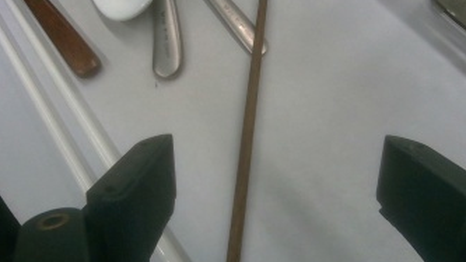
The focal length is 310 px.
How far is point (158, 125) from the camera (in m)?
0.17
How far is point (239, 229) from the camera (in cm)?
16.0
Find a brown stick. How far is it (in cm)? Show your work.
Pixel: (79, 56)
Edges: (40, 23), (58, 10)
Size in the image = sqrt((58 - 40)**2 + (23 - 10)**2) = 22 px
Physical size ~ 1.3 cm
Depth = focal length * physical size / size in the image = 310 * 1.3 / 22 = 18.3 cm
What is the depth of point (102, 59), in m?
0.18
